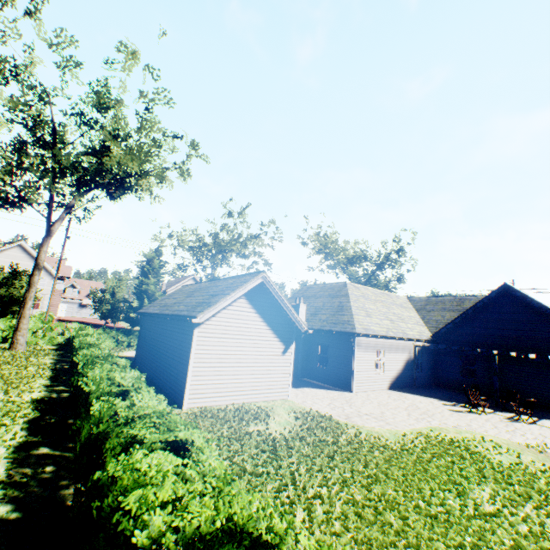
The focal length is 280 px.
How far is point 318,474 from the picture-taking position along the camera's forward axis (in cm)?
658

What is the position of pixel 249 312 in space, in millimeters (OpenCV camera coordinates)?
(-1147, 1691, 12438)

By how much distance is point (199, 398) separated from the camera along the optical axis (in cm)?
1075

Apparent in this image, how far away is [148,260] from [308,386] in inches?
1559

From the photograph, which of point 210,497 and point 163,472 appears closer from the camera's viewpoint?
point 210,497

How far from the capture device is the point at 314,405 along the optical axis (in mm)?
12609

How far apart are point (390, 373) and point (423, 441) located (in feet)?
31.0

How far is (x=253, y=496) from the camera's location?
277 cm

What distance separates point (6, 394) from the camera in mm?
9062

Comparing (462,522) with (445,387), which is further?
(445,387)

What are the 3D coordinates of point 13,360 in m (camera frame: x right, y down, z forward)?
(-13.82, 4.52, 14.52)

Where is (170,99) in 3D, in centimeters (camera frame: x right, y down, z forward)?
(-715, -1204, 1884)

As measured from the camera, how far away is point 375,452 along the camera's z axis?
26.6 ft

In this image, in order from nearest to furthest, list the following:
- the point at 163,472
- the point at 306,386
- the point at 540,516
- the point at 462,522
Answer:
the point at 163,472 < the point at 462,522 < the point at 540,516 < the point at 306,386

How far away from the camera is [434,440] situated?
31.3ft

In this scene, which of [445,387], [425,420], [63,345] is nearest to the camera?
[425,420]

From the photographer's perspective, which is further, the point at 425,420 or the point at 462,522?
the point at 425,420

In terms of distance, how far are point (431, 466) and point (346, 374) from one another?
9.16m

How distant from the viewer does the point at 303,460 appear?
7160mm

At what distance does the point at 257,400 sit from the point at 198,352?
142 inches

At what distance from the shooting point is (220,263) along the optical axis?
28.3m

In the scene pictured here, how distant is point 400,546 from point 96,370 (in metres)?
7.79

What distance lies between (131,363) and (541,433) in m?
22.0
